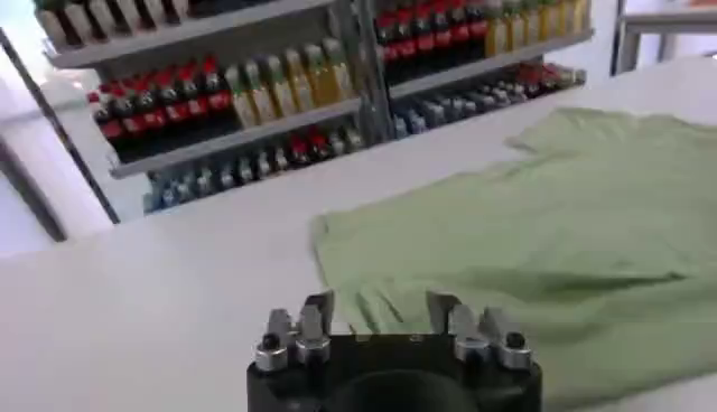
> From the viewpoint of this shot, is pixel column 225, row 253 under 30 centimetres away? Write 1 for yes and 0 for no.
0
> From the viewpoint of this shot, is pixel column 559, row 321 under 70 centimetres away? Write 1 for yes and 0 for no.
1
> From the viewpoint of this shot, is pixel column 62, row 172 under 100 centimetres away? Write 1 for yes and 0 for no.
0
